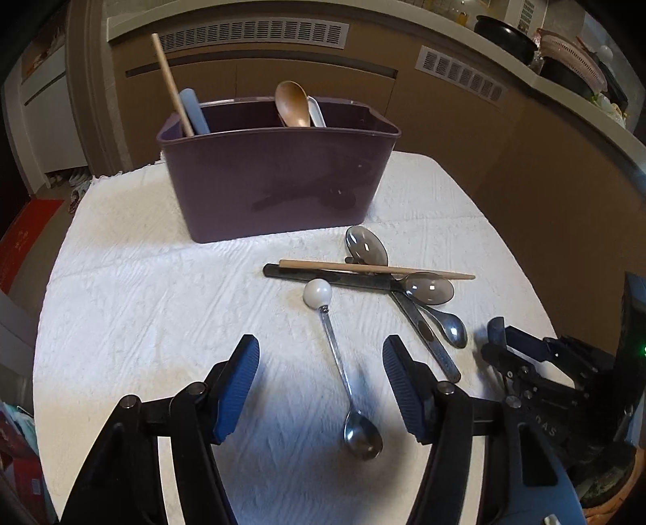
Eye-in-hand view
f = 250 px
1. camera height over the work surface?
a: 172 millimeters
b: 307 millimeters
a: 172 millimeters
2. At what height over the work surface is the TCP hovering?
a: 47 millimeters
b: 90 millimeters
a: 47 millimeters
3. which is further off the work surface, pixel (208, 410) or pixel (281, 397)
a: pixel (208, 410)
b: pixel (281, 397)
a: pixel (208, 410)
